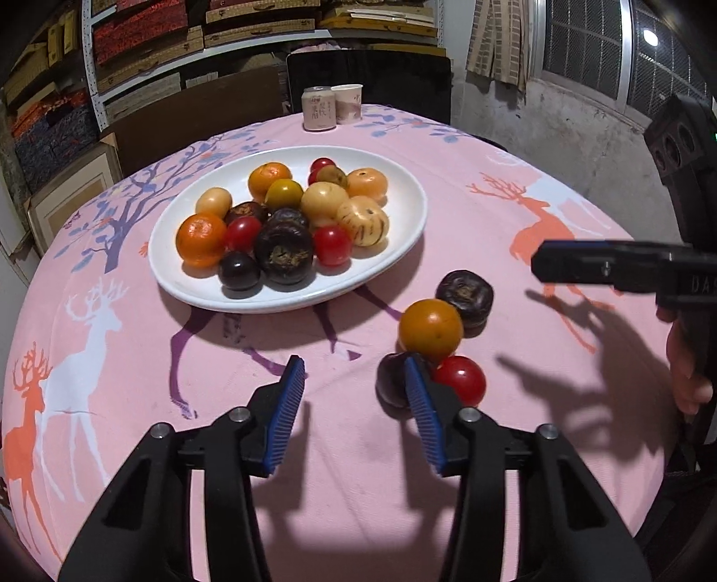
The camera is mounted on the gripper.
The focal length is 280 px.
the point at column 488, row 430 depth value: 3 in
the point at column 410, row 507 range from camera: 4 in
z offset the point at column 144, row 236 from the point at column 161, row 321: 3 in
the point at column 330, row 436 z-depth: 5 in
